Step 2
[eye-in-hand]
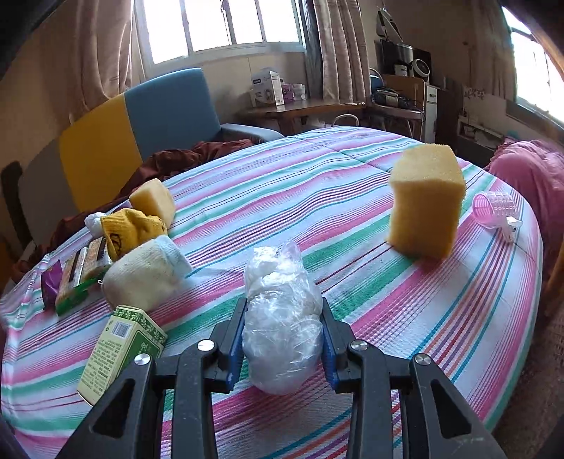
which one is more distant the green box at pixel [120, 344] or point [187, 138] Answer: point [187, 138]
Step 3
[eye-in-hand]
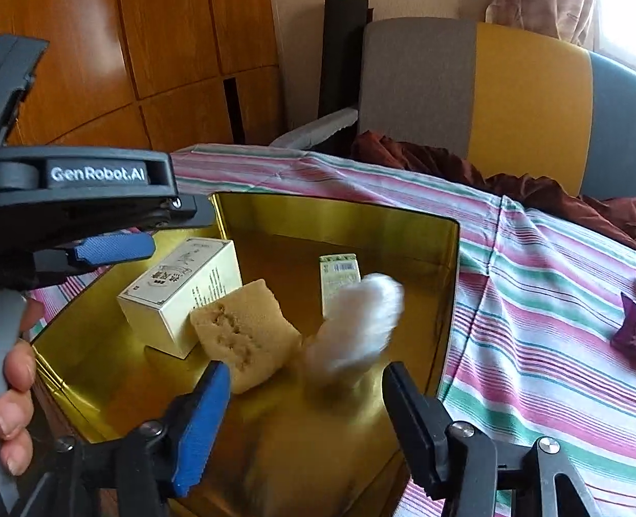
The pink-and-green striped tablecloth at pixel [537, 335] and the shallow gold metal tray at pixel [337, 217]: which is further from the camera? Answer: shallow gold metal tray
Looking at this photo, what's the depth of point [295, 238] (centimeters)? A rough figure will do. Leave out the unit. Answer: 35
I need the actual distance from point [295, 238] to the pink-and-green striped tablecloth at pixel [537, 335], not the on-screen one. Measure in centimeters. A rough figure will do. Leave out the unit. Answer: 26
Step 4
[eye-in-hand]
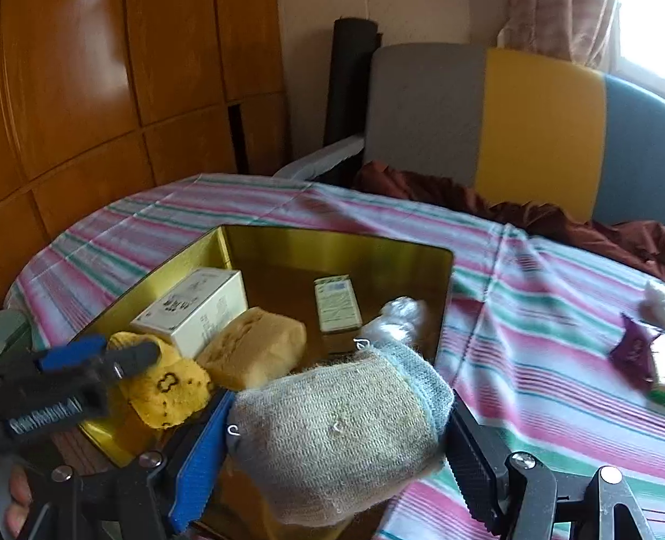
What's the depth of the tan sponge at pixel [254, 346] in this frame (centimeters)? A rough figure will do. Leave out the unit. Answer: 23
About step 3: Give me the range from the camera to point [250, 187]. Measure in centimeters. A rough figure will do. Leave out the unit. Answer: 48
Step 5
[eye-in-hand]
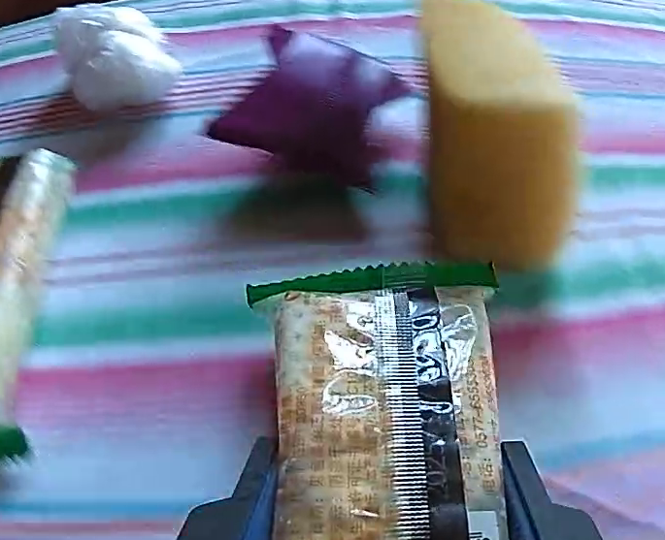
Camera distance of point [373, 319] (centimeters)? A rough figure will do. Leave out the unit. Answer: 13
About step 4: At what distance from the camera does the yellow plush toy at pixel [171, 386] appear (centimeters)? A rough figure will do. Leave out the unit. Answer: 18
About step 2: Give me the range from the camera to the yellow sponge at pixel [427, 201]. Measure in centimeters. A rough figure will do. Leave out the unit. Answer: 11
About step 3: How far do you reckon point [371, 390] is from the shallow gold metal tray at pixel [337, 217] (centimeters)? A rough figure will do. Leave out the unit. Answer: 18
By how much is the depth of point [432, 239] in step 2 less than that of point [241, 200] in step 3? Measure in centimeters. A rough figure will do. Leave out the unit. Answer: 22
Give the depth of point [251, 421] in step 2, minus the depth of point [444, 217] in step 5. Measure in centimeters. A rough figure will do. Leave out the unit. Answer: -8
